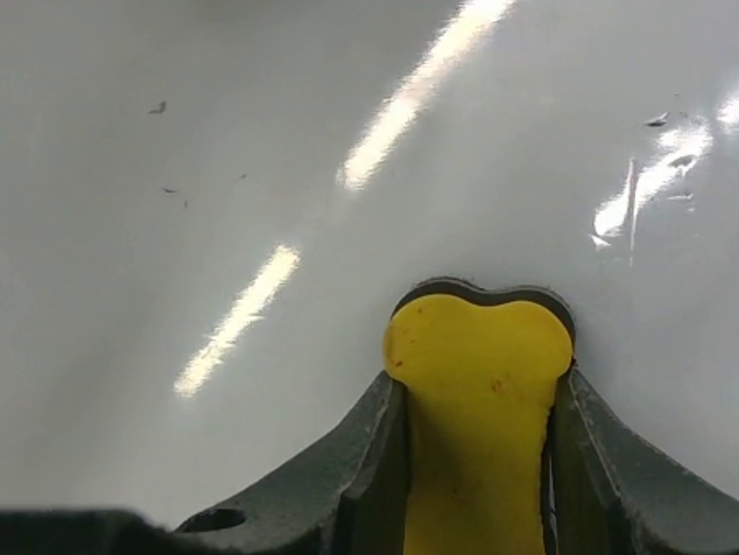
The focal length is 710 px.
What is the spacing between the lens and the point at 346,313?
0.510ft

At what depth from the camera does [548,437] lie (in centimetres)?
12.9

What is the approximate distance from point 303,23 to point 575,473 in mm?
104

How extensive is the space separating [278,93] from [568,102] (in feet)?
0.19

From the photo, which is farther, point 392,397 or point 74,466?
point 74,466

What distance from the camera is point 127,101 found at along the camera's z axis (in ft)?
0.52

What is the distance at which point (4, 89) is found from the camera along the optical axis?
0.16 m

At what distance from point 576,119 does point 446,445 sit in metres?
0.07

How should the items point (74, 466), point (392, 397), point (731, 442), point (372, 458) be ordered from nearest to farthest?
point (372, 458) < point (392, 397) < point (731, 442) < point (74, 466)

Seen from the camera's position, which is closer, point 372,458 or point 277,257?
point 372,458

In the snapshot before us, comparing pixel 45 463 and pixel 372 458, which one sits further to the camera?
pixel 45 463

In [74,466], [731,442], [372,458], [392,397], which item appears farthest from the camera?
[74,466]

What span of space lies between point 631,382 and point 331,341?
0.07 m

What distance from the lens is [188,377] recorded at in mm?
164

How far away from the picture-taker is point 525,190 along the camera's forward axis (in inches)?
5.71

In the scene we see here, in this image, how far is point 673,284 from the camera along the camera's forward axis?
5.60 inches

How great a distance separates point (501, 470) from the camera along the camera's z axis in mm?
130

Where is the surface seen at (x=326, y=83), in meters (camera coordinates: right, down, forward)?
(-0.008, -0.039, 0.149)

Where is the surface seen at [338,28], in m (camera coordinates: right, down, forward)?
(-0.006, -0.049, 0.147)

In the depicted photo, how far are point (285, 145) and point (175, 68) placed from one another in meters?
0.03

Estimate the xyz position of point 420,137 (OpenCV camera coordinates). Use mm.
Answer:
(11, -29, 147)

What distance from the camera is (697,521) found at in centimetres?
6.8

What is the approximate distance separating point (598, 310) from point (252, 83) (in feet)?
0.28
